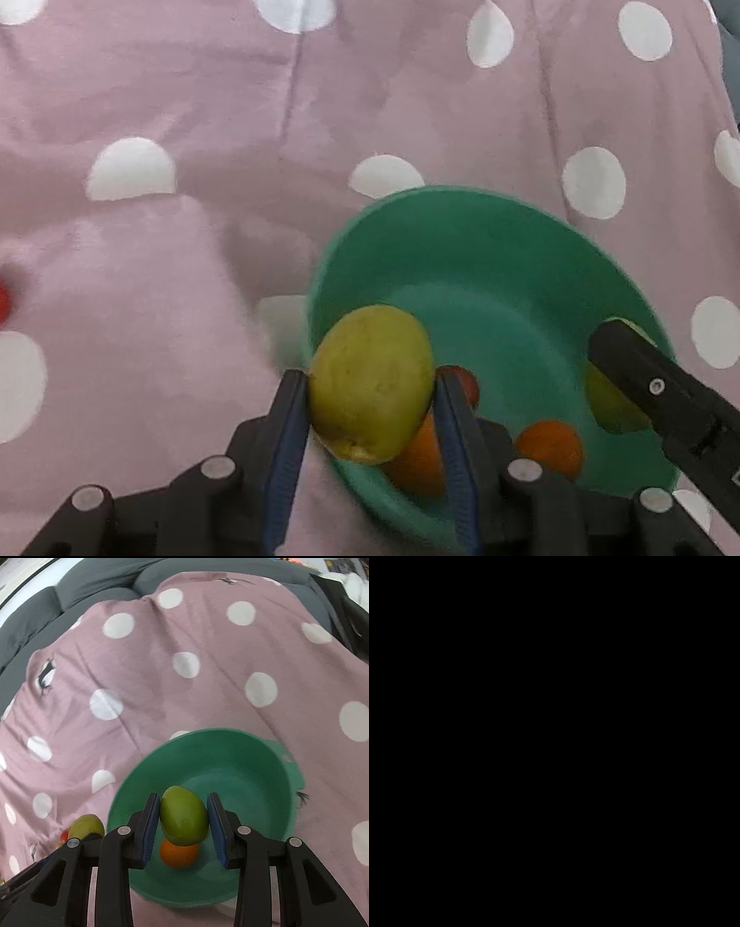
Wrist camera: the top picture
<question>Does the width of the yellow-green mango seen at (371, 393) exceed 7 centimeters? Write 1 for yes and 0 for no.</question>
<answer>0</answer>
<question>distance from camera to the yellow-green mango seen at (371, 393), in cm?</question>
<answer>Approximately 10.5 centimeters.</answer>
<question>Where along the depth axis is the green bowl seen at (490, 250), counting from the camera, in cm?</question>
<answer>Somewhere near 27.3 centimeters.</answer>
